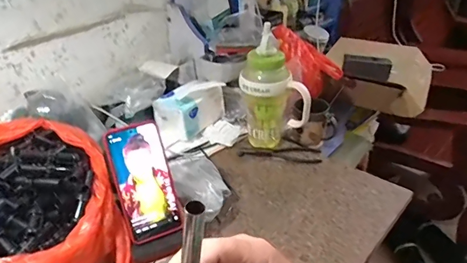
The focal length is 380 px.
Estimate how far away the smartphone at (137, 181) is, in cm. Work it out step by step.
Opposite edges: (128, 125), (162, 236)
Actual size parallel to the image plane ~ 16.5 cm
Size in the image = sqrt((162 - 128)**2 + (236 - 125)**2) = 116 px
Distance from the camera = focal length * actual size / size in the image = 380 * 16.5 / 116 = 54.1 cm
